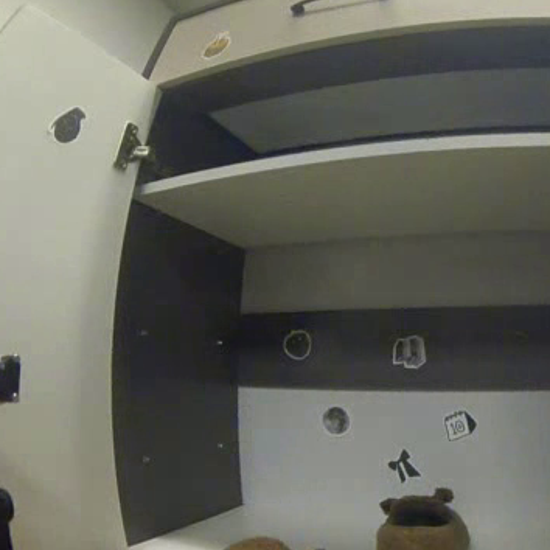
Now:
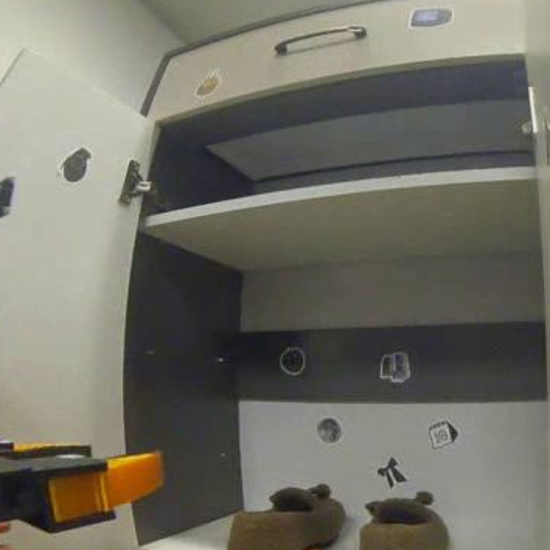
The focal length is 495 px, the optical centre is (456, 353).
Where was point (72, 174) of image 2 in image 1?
[63, 135]
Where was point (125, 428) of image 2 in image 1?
[113, 413]
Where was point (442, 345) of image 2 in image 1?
[460, 329]
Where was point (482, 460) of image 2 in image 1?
[504, 454]
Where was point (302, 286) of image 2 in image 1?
[309, 265]
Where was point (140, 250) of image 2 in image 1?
[135, 220]
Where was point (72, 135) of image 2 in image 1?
[66, 94]
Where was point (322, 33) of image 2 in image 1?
out of view
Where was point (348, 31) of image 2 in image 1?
out of view
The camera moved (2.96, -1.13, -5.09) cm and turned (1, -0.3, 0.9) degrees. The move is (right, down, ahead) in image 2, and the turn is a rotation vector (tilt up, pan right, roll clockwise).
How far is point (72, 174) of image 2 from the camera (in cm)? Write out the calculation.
In image 1: (63, 135)
Lens distortion: too large to triangulate
Depth ≈ 38.0 cm
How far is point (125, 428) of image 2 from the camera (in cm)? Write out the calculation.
In image 1: (113, 413)
Lens distortion: too large to triangulate
Depth ≈ 47.4 cm
